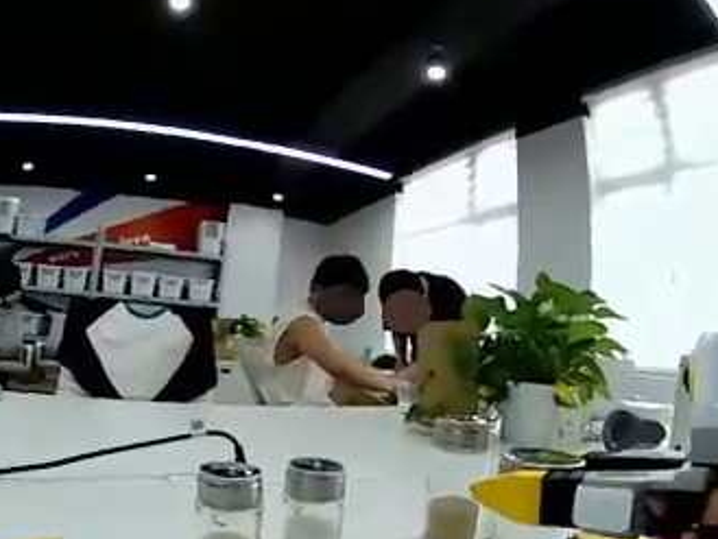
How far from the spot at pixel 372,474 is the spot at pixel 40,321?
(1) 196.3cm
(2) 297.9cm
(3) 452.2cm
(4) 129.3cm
3
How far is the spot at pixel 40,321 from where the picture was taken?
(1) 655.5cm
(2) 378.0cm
2
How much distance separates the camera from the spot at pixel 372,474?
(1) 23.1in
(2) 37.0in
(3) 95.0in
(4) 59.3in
1
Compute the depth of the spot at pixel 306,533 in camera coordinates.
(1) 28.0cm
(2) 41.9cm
1
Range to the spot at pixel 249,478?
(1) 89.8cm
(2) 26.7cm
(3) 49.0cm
2
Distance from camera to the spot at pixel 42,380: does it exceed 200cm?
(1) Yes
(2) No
1
